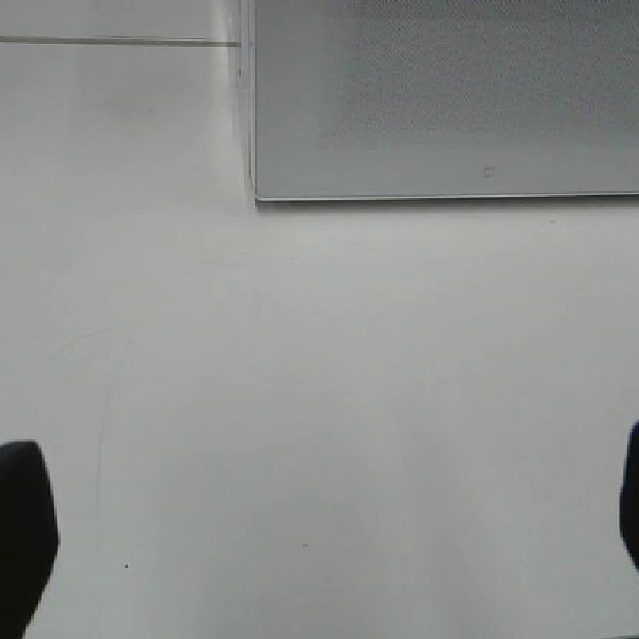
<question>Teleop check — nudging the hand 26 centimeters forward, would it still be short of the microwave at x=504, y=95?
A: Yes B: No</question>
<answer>A: Yes</answer>
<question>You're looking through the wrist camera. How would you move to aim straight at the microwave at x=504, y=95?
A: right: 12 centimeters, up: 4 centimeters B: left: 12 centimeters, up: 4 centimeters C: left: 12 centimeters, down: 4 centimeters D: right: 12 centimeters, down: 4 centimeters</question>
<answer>A: right: 12 centimeters, up: 4 centimeters</answer>
